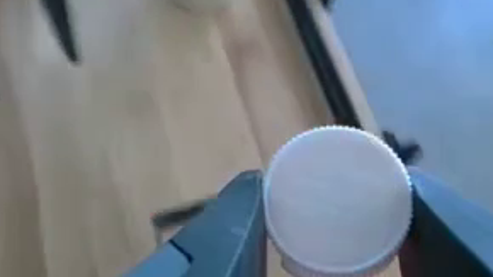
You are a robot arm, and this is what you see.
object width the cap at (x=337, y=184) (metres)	0.026
